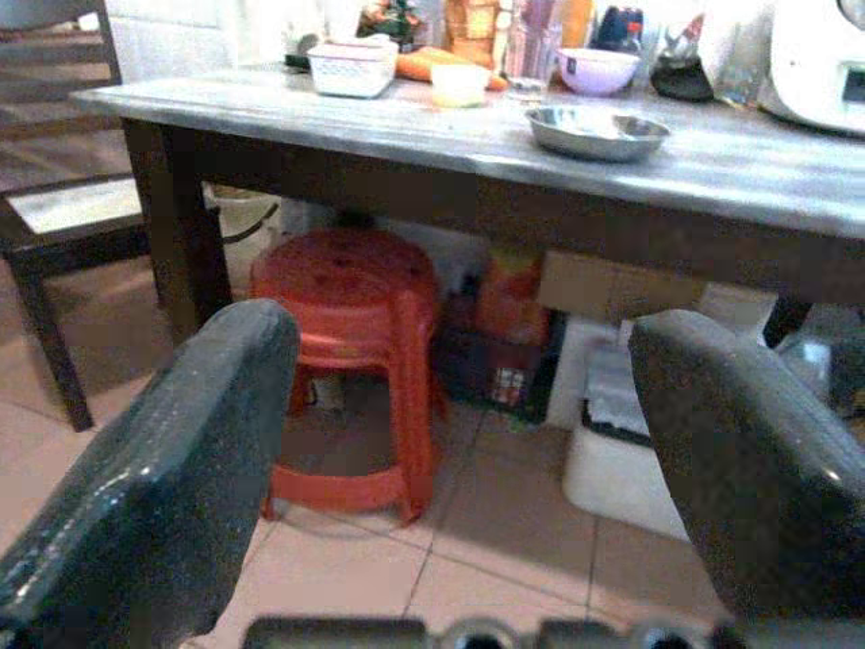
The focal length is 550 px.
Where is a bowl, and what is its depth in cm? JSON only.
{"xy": [599, 138], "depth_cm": 52.3}
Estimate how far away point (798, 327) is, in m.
1.077
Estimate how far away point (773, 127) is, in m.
0.763
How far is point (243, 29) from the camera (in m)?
1.193
